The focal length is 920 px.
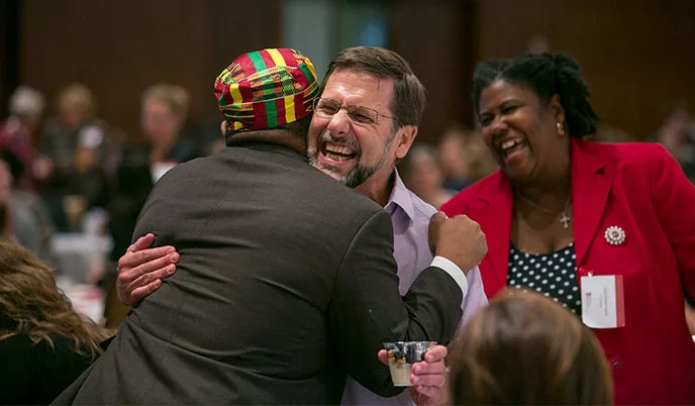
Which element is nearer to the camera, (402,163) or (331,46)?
(402,163)

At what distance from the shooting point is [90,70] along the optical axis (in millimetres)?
12688

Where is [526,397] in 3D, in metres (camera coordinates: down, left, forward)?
(0.31, -0.28, 1.44)

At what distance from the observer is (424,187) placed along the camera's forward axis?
682 cm

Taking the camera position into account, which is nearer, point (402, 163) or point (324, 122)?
point (324, 122)

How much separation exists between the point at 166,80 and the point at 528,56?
33.3 feet

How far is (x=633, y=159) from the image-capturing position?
117 inches

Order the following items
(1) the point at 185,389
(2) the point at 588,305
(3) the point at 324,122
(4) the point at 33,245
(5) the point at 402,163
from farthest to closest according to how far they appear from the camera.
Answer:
(4) the point at 33,245, (5) the point at 402,163, (2) the point at 588,305, (3) the point at 324,122, (1) the point at 185,389

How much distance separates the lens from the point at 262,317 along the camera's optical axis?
6.41 ft

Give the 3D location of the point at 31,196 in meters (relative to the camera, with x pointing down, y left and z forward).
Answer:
(-0.05, 2.61, 7.62)

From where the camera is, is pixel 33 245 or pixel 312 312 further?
pixel 33 245

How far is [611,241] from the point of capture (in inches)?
115

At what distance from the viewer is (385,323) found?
1975 mm

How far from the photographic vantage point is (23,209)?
655 cm

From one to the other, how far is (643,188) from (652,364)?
0.55 metres

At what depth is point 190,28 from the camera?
12.6 m

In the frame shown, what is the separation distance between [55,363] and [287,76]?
3.47 ft

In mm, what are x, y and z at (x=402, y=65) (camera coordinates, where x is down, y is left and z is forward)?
(-370, -148, 2469)

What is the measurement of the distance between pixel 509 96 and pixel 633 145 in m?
0.44

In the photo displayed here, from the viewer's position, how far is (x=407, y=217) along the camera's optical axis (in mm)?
2494

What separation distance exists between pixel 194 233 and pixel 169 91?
4450 millimetres

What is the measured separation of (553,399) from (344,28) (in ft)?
41.9

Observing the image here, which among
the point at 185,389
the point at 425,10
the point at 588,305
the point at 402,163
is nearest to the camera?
the point at 185,389
